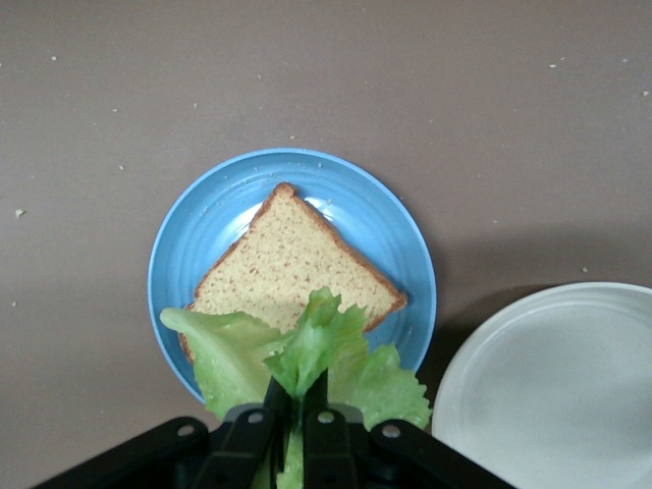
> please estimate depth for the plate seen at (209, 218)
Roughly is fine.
Roughly 29 cm.
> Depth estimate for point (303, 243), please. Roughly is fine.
Roughly 26 cm.
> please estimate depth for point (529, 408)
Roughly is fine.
Roughly 27 cm.
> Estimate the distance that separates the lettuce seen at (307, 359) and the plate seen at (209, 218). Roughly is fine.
Roughly 17 cm.
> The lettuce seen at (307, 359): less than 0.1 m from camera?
No.
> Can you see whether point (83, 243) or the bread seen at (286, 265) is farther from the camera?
Point (83, 243).
